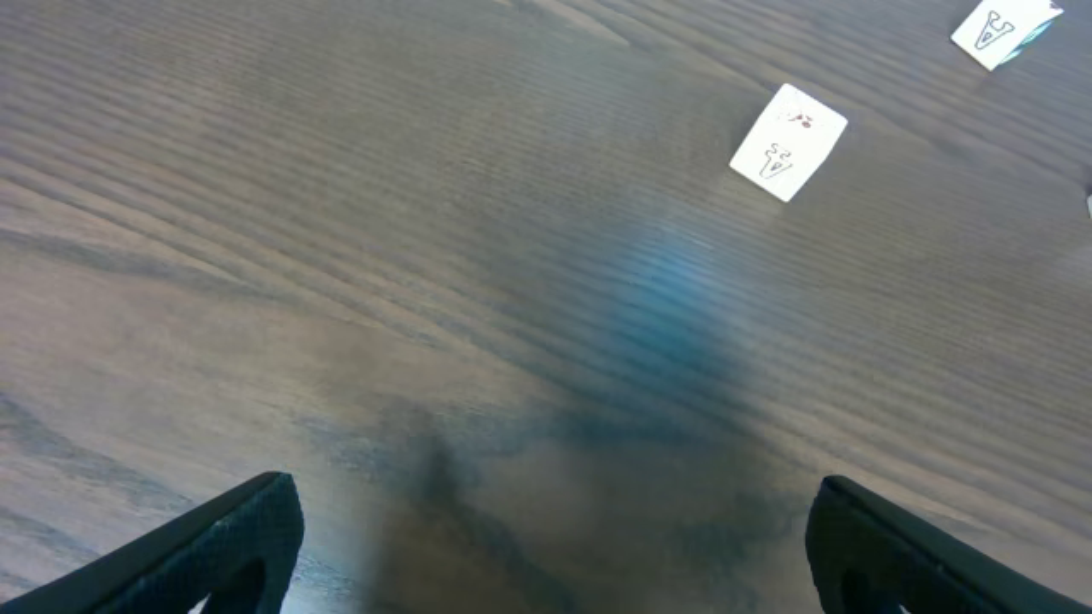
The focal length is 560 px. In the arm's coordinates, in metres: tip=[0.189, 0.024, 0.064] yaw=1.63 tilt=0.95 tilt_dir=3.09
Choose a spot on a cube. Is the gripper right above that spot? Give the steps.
Cube: at (1007, 24)
Where the gripper would land: (504, 542)
Offset right in the picture: about 0.255 m
Offset up in the picture: about 0.260 m
Picture right, in the arm's axes = (cos(yaw), sin(yaw)) = (cos(1.63), sin(1.63)) = (-0.059, 0.998)
Picture up, in the arm's axes = (-sin(yaw), cos(yaw)) = (-0.998, -0.059)
Move = offset right * picture right + offset up * picture up = 0.255 * (-0.059, 0.998) + 0.260 * (-0.998, -0.059) = (-0.275, 0.239) m
Target = tip + move = (0.189, 0.024) + (-0.275, 0.239) = (-0.086, 0.263) m
Length of the move = sqrt((-0.275)^2 + 0.239^2) = 0.364 m
Lined up (within 0.02 m)? 0.364 >= 0.02, so no
